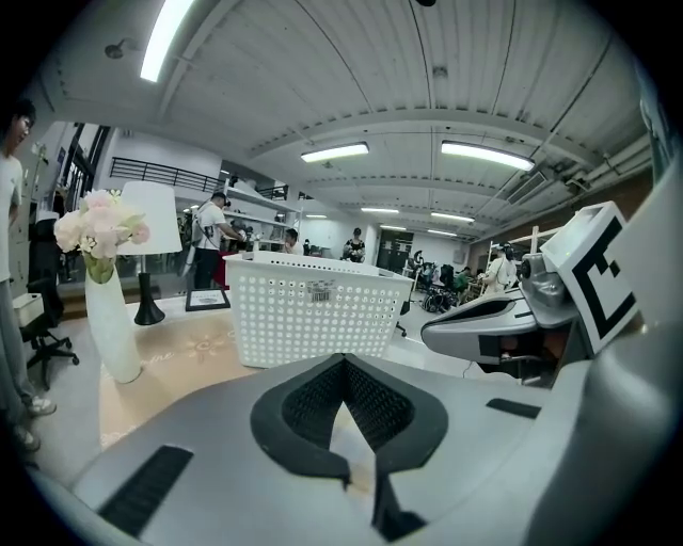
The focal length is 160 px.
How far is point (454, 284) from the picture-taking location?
4.834 metres

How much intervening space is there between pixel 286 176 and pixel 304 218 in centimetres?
161.8

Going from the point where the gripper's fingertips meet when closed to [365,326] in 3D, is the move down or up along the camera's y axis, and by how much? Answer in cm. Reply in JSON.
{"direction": "down", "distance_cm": 4.3}

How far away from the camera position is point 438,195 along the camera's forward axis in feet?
11.685

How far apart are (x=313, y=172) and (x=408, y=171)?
2.174m

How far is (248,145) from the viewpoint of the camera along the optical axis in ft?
7.894

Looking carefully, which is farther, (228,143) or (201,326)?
(228,143)

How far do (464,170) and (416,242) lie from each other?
315.6 centimetres

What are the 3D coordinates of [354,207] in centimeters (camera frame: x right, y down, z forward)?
(43.6, -220.0, 490.9)

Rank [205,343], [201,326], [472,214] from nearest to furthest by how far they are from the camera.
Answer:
[205,343] → [201,326] → [472,214]

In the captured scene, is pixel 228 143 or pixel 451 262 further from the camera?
pixel 451 262

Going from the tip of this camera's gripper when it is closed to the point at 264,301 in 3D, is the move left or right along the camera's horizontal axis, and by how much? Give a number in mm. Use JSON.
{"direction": "left", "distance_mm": 131}

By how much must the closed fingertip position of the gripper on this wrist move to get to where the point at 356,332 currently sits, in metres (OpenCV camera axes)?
(0.022, 0.053, 0.186)

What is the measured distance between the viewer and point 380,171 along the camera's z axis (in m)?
3.077

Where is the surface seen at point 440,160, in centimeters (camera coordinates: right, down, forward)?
(172.1, -201.7, 219.1)

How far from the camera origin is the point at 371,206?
4.756 metres

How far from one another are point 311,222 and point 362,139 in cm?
329.5

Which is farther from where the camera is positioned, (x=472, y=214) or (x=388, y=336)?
(x=472, y=214)

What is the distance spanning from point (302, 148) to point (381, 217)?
3300 millimetres

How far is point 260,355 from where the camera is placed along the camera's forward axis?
264mm

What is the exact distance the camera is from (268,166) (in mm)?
3177

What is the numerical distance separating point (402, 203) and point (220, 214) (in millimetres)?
4837

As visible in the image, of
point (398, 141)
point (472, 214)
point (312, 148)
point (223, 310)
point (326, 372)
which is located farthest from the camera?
point (472, 214)

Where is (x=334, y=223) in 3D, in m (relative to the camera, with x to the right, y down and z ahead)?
(-0.214, -1.708, 5.066)

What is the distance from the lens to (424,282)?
528.0cm

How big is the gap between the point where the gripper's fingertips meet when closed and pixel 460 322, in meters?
0.097

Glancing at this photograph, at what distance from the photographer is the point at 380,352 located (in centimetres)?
32.4
